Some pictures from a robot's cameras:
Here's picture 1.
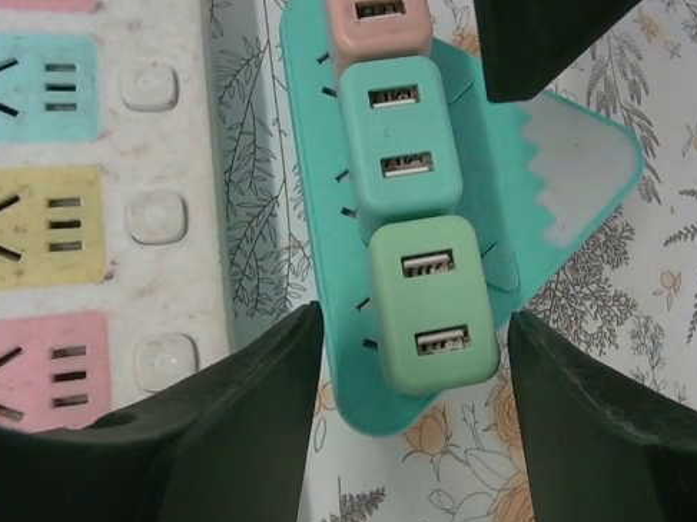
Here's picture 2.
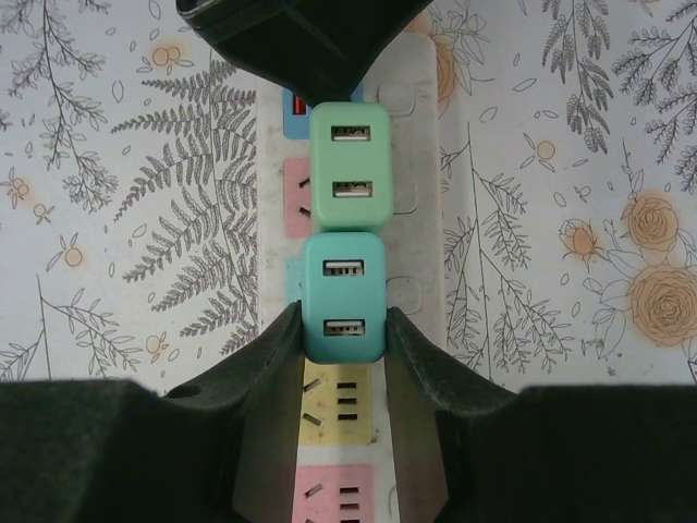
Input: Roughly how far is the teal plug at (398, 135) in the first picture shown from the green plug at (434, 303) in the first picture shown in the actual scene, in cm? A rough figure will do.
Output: roughly 4 cm
